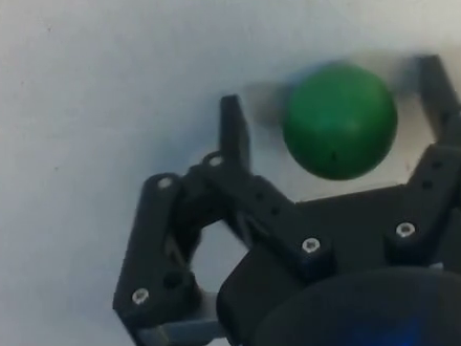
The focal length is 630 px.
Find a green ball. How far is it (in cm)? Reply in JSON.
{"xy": [341, 122], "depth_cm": 22.3}
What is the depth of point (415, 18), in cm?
23.6
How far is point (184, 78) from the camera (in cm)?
25.7
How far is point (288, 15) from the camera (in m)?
0.237
